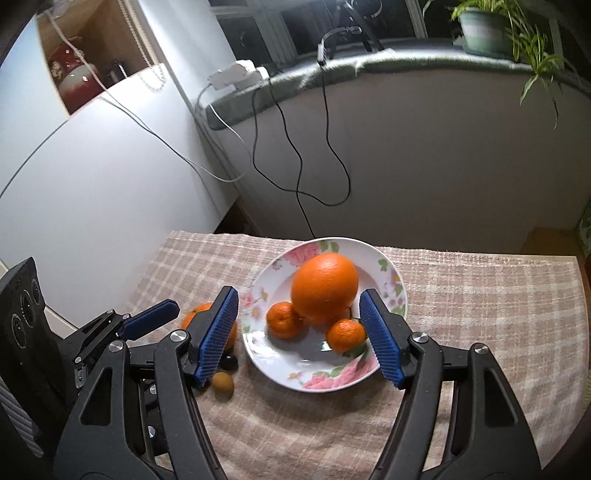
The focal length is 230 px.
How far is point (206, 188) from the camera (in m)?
0.64
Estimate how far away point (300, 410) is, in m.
0.18
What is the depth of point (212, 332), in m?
0.08
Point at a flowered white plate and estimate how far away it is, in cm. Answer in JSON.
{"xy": [302, 364], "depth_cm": 20.4}
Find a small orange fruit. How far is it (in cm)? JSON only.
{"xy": [284, 322], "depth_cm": 22.1}
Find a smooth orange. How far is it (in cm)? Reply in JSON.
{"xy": [325, 284], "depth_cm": 20.1}
